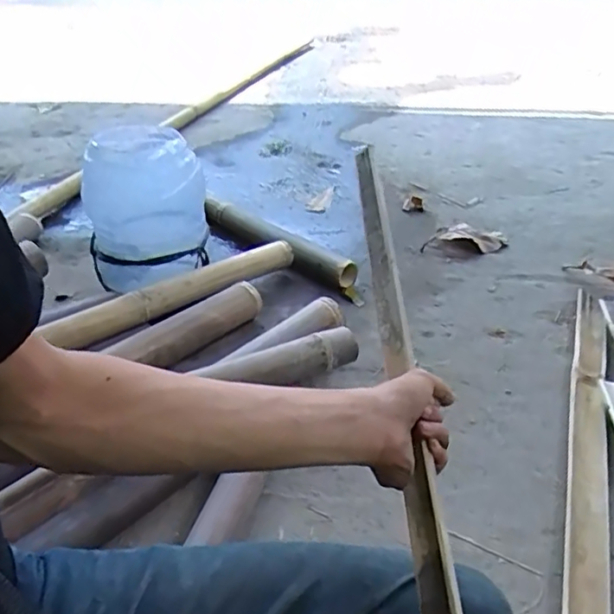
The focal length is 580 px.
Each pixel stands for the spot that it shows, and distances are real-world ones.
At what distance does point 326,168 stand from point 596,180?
0.816m

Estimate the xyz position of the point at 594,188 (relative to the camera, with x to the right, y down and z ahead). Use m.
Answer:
(0.827, -0.342, 1.674)

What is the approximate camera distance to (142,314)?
3.601ft

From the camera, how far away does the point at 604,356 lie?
102.7cm

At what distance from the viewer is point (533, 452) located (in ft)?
2.831

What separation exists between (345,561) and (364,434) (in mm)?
136

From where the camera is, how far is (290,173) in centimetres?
187.5

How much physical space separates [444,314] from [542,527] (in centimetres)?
51.5

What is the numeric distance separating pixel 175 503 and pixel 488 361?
59.1 cm

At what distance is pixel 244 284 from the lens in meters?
1.192

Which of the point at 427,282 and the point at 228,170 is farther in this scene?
the point at 228,170

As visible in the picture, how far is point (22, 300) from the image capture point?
0.359 m

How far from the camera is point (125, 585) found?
0.465 metres

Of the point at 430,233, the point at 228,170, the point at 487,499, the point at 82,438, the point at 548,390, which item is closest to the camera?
the point at 82,438

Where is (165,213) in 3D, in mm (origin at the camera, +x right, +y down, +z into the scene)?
(-327, -217, 1347)

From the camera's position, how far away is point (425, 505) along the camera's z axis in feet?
1.511

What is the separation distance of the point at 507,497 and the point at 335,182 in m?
1.197

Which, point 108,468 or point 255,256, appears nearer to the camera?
point 108,468

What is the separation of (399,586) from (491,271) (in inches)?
37.64

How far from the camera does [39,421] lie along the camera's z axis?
1.356 feet

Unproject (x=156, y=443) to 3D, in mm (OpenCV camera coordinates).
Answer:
(-110, 100, 426)

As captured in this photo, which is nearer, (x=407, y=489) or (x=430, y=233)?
(x=407, y=489)

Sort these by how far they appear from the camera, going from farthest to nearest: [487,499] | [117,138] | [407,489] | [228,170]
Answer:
[228,170], [117,138], [487,499], [407,489]
